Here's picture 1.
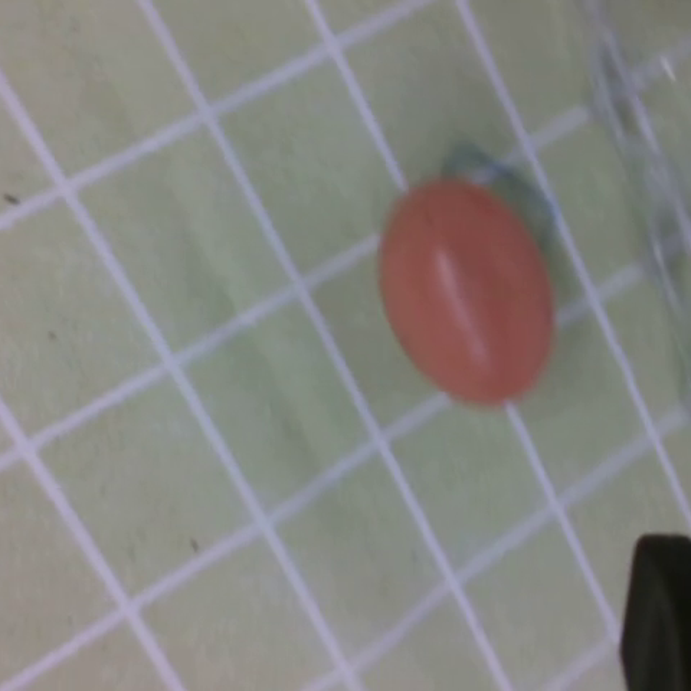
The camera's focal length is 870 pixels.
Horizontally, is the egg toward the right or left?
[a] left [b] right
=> [b]
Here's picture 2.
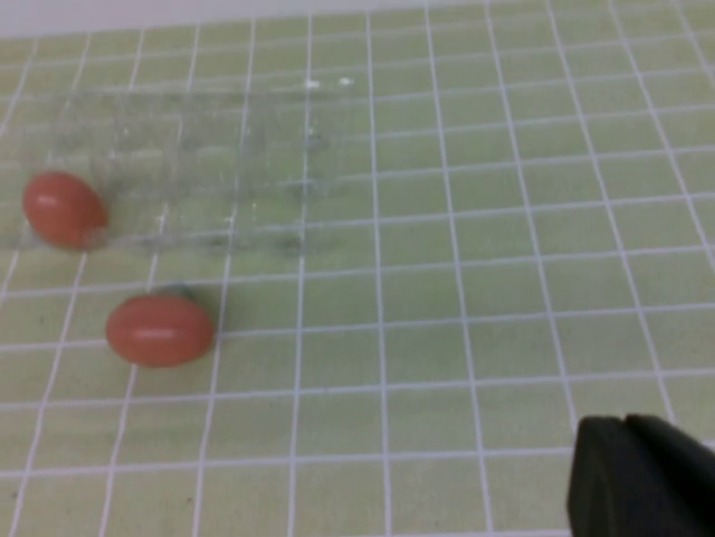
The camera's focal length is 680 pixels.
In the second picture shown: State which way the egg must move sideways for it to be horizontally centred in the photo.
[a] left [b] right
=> [b]
